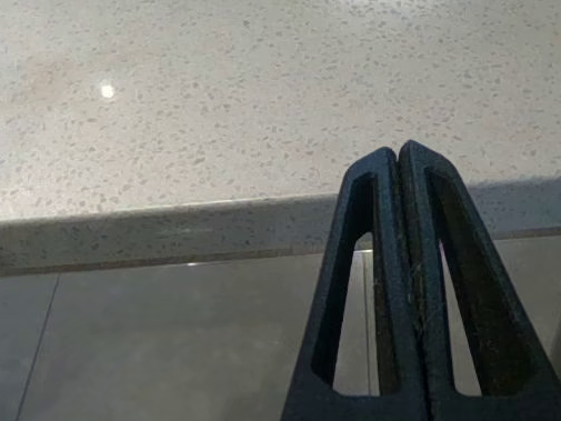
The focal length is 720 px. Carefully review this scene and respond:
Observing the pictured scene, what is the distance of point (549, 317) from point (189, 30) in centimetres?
93.9

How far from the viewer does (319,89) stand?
1.273 ft

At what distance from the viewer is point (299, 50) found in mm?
414

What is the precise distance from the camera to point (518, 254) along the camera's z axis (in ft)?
4.159

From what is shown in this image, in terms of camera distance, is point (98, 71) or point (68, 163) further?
point (98, 71)

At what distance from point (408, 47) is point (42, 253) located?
0.741ft

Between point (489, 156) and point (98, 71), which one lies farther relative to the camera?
point (98, 71)

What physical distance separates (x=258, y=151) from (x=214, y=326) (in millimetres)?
955

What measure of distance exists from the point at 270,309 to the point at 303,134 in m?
0.944

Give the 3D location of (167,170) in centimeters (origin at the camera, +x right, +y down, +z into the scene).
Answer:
(-5.6, -2.0, 36.5)

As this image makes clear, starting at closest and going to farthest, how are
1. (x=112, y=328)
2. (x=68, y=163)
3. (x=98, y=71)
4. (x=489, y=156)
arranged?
(x=489, y=156), (x=68, y=163), (x=98, y=71), (x=112, y=328)

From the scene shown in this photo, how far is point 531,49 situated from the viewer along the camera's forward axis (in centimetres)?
38.2

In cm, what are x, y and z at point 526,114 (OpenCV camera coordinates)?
(12.5, -4.8, 34.9)

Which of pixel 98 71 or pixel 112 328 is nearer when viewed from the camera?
pixel 98 71

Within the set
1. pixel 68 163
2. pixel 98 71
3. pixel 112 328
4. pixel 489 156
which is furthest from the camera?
pixel 112 328

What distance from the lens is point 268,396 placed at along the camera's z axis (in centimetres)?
117.4

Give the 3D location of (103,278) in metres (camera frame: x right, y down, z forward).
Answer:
(-0.331, 0.130, 1.392)

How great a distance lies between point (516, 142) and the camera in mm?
337

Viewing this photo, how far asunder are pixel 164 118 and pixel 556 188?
0.208m

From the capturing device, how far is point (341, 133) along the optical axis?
363 millimetres

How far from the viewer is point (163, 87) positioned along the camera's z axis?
1.352 ft

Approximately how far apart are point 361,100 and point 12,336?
3.726 feet

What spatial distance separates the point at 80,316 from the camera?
1346 mm
